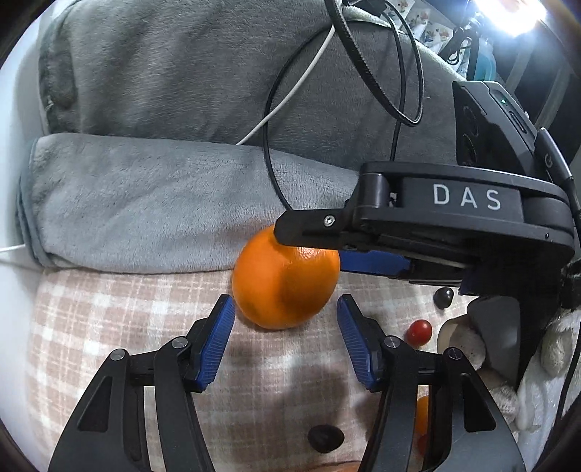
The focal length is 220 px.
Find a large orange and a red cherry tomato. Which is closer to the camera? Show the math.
Large orange: pixel (281, 285), depth ~ 11.2 cm
Red cherry tomato: pixel (418, 336), depth ~ 15.7 cm
Depths: 11.2 < 15.7
Answer: large orange
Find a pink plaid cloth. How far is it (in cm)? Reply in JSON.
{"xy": [279, 384], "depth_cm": 12.7}
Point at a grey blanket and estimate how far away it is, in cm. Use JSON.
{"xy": [108, 203], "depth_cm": 11.9}
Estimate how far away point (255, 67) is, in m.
0.111
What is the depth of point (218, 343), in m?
0.084
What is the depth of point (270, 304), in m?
0.115
